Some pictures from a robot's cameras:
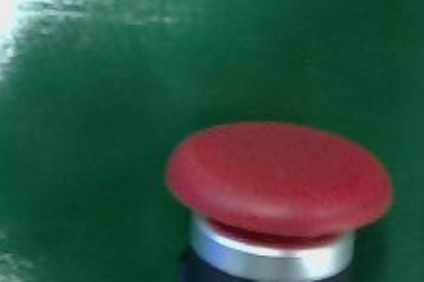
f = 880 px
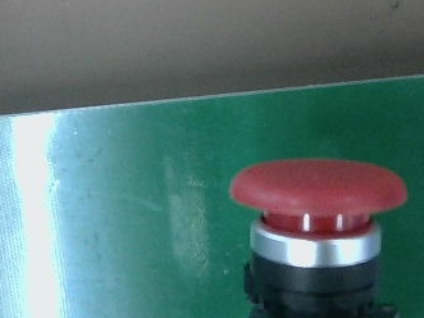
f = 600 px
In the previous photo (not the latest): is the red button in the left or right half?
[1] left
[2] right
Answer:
[2] right
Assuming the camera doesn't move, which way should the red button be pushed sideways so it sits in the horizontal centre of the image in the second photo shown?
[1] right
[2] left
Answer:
[2] left
